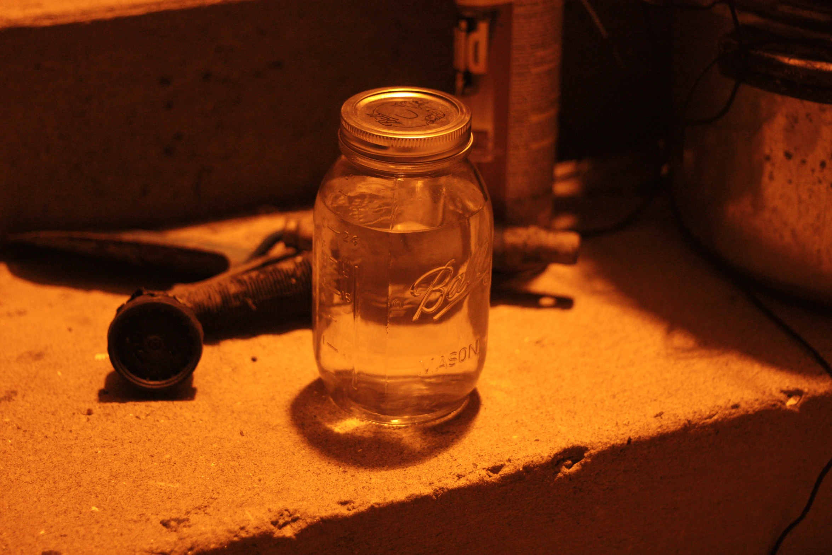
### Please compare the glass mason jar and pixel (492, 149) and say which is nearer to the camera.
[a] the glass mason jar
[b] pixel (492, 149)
[a] the glass mason jar

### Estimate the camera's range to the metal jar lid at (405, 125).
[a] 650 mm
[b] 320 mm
[a] 650 mm

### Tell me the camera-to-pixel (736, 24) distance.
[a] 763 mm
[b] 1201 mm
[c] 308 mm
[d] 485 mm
[a] 763 mm

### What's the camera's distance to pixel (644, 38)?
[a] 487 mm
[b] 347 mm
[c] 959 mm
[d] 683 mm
[c] 959 mm

